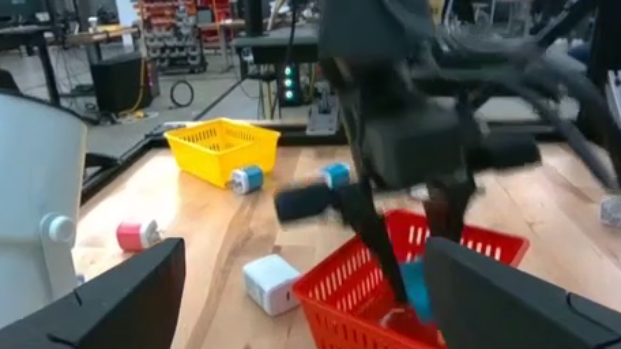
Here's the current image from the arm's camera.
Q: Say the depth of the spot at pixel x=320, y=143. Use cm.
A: 75.8 centimetres
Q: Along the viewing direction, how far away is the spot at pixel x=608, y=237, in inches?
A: 18.1 inches
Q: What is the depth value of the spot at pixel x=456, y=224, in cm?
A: 32.3 centimetres
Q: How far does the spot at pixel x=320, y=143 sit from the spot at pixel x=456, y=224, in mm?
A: 453 millimetres
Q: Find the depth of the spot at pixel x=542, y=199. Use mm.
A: 540 millimetres
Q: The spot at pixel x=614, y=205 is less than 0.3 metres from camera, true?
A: no
